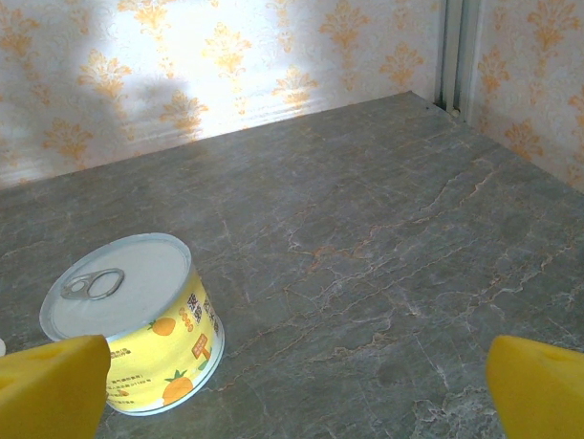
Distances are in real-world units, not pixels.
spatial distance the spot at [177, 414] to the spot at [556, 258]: 24.5 centimeters
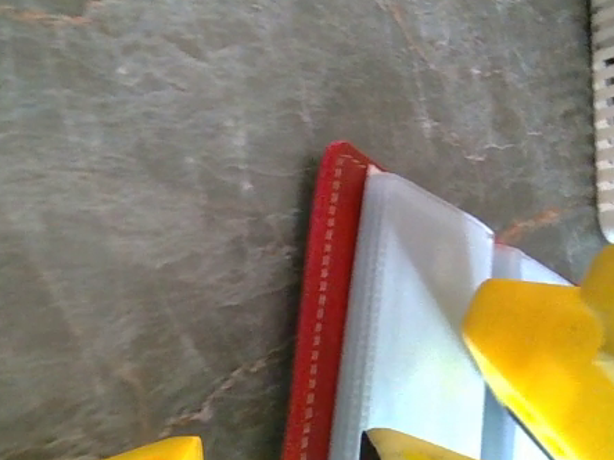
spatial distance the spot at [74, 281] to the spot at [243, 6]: 7.2 centimeters
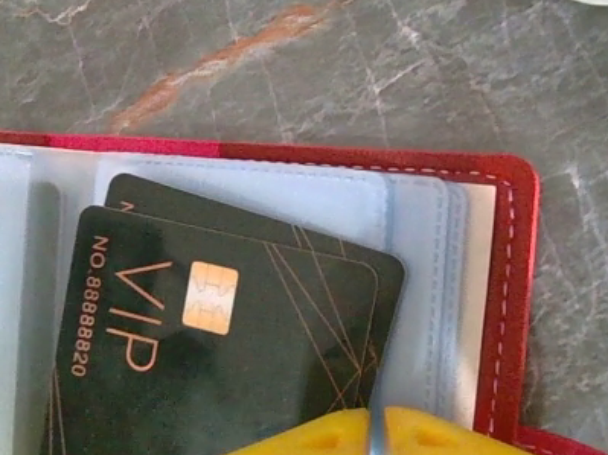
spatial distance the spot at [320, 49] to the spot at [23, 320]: 7.9 centimeters
